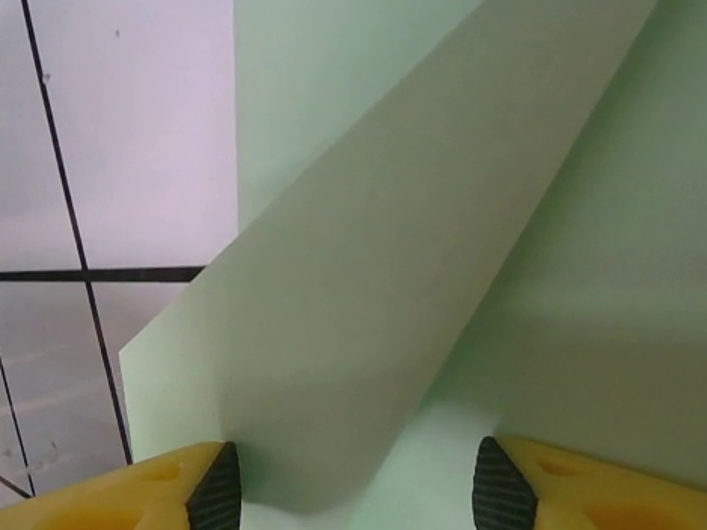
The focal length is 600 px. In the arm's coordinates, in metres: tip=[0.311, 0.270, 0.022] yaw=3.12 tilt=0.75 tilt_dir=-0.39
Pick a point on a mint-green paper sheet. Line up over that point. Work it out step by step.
Mint-green paper sheet: at (309, 342)
Spot straight below the gripper: (384, 453)
Gap right in the picture ≈ -0.008 m
Gap up in the picture ≈ 0.020 m
Picture right, in the arm's axes = (cos(yaw), sin(yaw)) = (cos(3.12), sin(3.12)) = (-1.000, 0.022)
Picture up, in the arm's axes = (-sin(yaw), cos(yaw)) = (-0.022, -1.000)
Move = gap right × picture right + gap up × picture up = -0.008 × (-1.000, 0.022) + 0.020 × (-0.022, -1.000) = (0.008, -0.020) m
New position = tip + move = (0.311, 0.270) + (0.008, -0.020) = (0.319, 0.250) m
Length of the move = √(0.008² + (-0.020)²) = 0.022 m
Lined up to begin with (within 0.02 m)? 0.022 ≥ 0.02, so no
